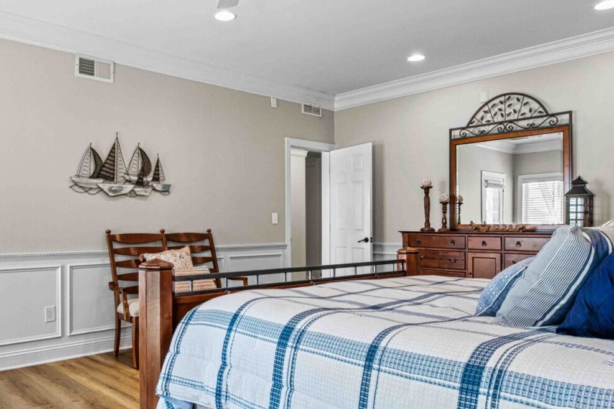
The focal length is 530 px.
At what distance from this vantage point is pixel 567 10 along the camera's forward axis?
3.83 m

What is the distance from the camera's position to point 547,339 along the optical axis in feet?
4.66

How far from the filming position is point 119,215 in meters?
4.13

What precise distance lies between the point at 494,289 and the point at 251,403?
91 centimetres

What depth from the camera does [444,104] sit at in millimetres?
5211

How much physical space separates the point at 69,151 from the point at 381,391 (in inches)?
130

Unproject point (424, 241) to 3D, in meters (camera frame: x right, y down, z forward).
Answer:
(1.02, 0.33, 4.91)

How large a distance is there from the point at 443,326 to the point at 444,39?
326 cm

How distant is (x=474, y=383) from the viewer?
120 cm

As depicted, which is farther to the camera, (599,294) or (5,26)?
(5,26)

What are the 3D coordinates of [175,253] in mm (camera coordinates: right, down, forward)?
(-1036, 384, 4070)

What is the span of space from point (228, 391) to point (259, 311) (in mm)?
266

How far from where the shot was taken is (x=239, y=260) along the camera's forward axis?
199 inches

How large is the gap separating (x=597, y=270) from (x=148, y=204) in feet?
11.4

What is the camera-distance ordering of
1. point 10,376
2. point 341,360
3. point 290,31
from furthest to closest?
point 290,31 > point 10,376 > point 341,360

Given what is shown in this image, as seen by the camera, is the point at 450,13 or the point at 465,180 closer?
the point at 450,13

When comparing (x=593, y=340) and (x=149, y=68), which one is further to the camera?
(x=149, y=68)

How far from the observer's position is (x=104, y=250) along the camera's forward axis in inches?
159

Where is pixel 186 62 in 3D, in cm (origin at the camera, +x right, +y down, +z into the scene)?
(-106, -125, 458)

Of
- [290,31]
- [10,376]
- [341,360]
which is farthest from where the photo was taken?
[290,31]

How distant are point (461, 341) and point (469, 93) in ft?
13.5

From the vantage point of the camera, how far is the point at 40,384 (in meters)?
3.19

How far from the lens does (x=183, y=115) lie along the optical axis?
4597mm
